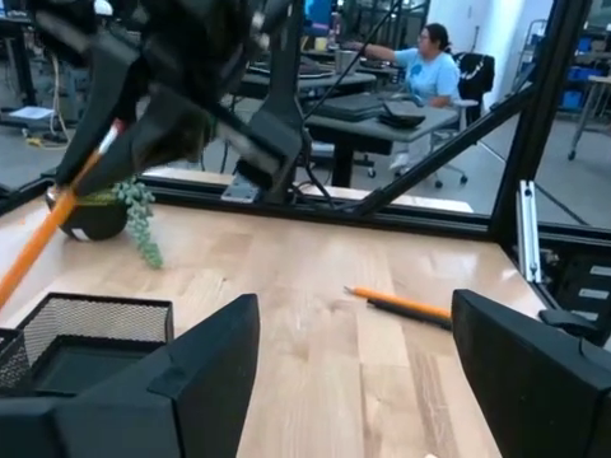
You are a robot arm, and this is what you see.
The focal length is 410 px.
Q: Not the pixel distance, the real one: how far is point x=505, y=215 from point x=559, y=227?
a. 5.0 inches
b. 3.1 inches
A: a. 5.0 inches
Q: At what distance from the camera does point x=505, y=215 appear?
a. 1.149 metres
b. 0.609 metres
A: b. 0.609 metres
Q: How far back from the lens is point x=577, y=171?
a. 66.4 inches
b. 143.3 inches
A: b. 143.3 inches
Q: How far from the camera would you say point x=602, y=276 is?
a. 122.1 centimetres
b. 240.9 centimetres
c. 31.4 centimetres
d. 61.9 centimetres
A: d. 61.9 centimetres
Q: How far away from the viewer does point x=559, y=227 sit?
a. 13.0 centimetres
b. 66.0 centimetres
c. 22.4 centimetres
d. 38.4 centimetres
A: b. 66.0 centimetres
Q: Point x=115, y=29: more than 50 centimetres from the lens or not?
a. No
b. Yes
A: a. No
